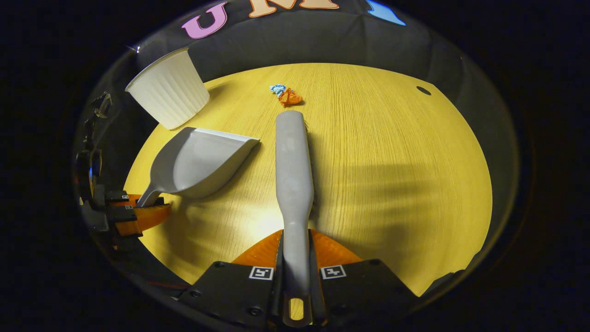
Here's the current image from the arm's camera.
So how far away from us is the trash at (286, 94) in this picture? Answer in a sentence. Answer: That's 10.0 inches.
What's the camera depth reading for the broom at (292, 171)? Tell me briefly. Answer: Close to 5.5 inches.
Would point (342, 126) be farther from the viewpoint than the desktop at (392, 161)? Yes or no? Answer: yes
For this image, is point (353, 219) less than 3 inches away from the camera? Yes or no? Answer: no
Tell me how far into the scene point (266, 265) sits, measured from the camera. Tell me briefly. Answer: Maybe 3.1 inches.
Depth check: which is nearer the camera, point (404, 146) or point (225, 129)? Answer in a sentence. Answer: Point (404, 146) is closer.
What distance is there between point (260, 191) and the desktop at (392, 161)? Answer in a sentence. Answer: I'd say 7.4 inches.
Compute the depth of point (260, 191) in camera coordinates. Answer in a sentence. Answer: It's roughly 7.3 inches from the lens.
